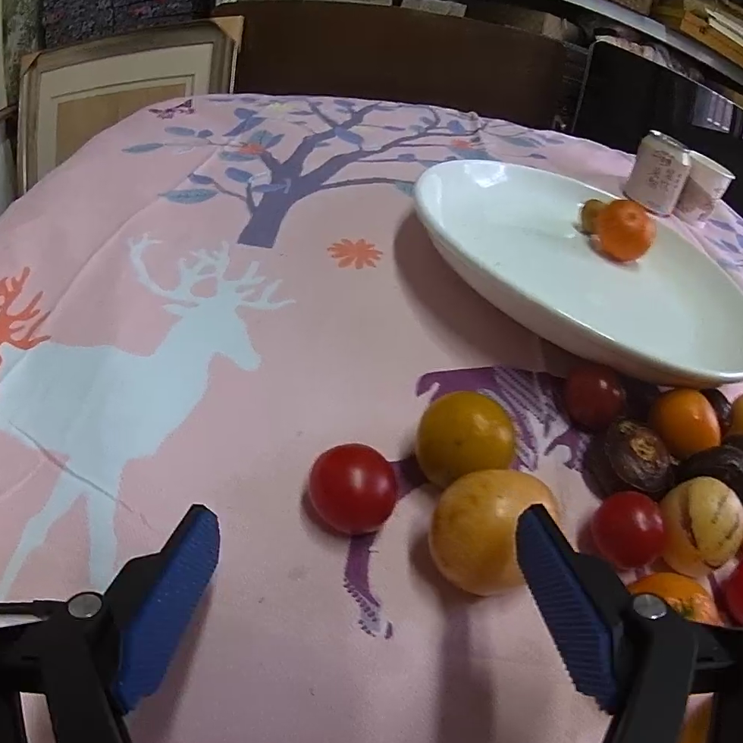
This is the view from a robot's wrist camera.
Swiping on a touchscreen showing this image from the red tomato located at (354, 487) straight over to the large yellow fruit located at (471, 537), would the swipe go left or right?
Right

If the image were mirrored left-to-right, which side would the large yellow fruit located at (471, 537) be on relative to the red tomato located at (354, 487), right or left?
Left

Starting at the middle of the photo, does the path to the plate located at (669, 318) head away from or towards the right border?
Towards

